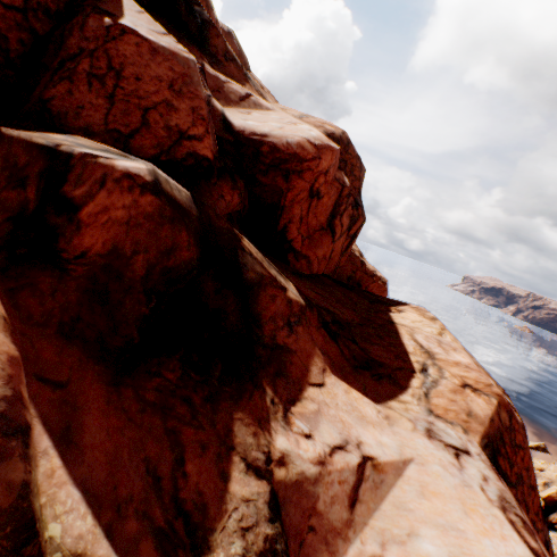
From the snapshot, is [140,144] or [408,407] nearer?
[140,144]

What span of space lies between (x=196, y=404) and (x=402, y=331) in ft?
32.4

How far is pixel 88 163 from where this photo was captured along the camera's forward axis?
6.40 meters

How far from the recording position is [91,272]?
711 cm

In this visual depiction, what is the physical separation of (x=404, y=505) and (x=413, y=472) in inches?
36.3

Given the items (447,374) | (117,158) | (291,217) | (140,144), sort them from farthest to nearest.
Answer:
(291,217) > (447,374) > (140,144) > (117,158)

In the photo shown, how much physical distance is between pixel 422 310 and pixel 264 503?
13.7 m

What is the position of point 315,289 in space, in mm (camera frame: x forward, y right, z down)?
(14695, 1425, 422)

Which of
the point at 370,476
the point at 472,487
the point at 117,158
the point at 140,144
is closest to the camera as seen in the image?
the point at 117,158

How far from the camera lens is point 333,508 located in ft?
24.7

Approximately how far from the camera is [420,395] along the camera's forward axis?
11690mm

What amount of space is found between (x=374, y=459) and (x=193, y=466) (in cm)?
451

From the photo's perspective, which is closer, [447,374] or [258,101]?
[447,374]

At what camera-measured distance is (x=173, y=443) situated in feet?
20.7

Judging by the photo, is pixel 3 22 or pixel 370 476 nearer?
pixel 370 476

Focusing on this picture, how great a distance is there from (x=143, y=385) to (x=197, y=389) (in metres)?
1.09

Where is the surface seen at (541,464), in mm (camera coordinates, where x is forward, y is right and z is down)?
(38719, 26299, 18688)

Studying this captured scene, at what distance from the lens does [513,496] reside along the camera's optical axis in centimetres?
1057

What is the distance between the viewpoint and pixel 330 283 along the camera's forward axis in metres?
17.1

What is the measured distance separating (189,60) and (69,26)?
3.49 metres

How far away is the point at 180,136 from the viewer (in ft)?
35.3

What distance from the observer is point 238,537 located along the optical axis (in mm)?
5883

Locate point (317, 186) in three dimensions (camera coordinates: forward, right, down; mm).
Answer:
(15386, 1586, -3840)
